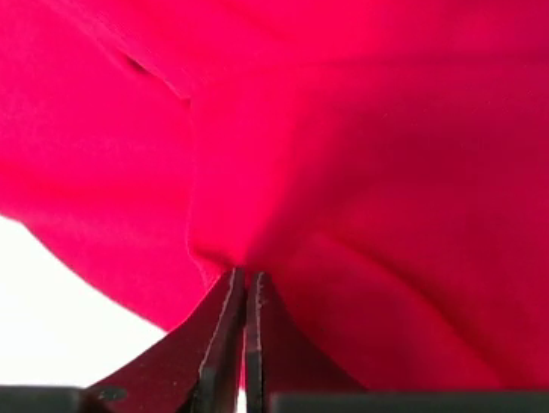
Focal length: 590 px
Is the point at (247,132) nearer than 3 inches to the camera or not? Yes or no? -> No.
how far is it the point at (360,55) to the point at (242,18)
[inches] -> That's roughly 1.3 inches.
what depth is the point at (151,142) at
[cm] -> Its depth is about 18.8 centimeters.
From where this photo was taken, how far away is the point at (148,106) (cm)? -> 18.4 centimeters.
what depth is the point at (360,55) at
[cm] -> 14.2 centimeters or so.
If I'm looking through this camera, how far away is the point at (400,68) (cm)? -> Somewhere near 13.9 centimeters.
